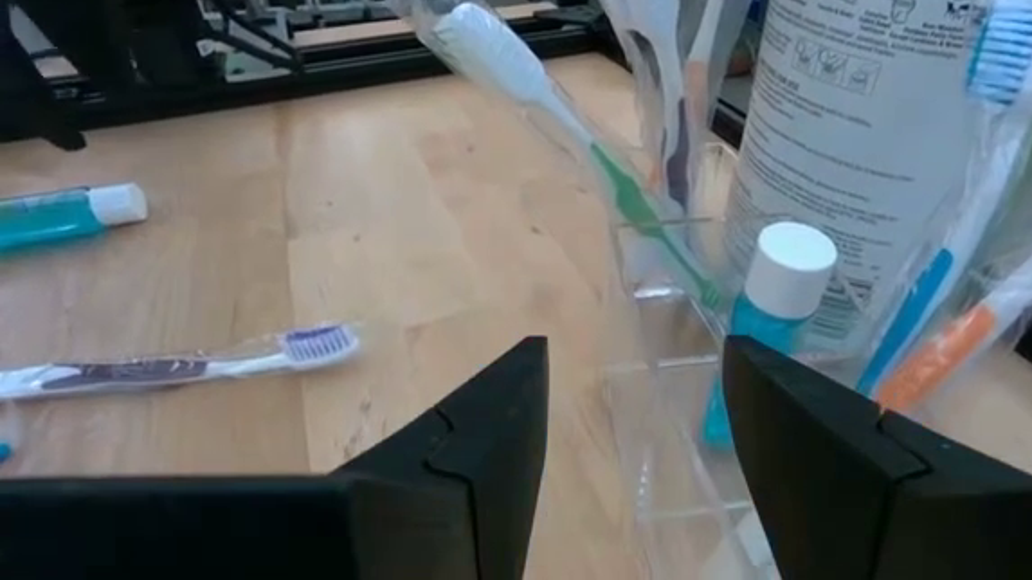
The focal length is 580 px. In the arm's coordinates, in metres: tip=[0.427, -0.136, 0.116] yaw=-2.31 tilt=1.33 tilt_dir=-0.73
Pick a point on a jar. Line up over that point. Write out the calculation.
Jar: at (901, 112)
Where the gripper would land: below the image
Gap right in the image ≈ 0.090 m
Gap up in the image ≈ 0.096 m
Image right, in the arm's axes = (cos(yaw), sin(yaw)) = (cos(-2.31), sin(-2.31)) = (-0.674, -0.739)
Image up, in the arm's axes = (-sin(yaw), cos(yaw)) = (0.739, -0.674)
Move = gap right × image right + gap up × image up = 0.090 × (-0.674, -0.739) + 0.096 × (0.739, -0.674) = (0.010, -0.131) m
Goal = tip + move = (0.427, -0.136) + (0.010, -0.131) = (0.437, -0.267) m
Length of the move = √(0.010² + (-0.131)²) = 0.131 m
Lined up to begin with (within 0.02 m)? 0.131 ≥ 0.02, so no
